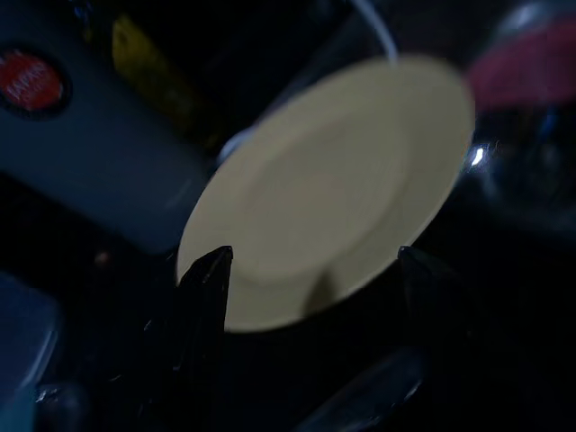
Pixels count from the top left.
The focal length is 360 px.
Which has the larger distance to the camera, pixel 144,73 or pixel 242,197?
pixel 144,73
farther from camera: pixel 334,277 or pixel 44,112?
pixel 44,112
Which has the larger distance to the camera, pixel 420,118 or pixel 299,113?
pixel 299,113
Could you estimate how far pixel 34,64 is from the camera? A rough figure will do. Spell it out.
two hundred thirty-five millimetres
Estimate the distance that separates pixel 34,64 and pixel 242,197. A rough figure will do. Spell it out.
one hundred sixty-three millimetres
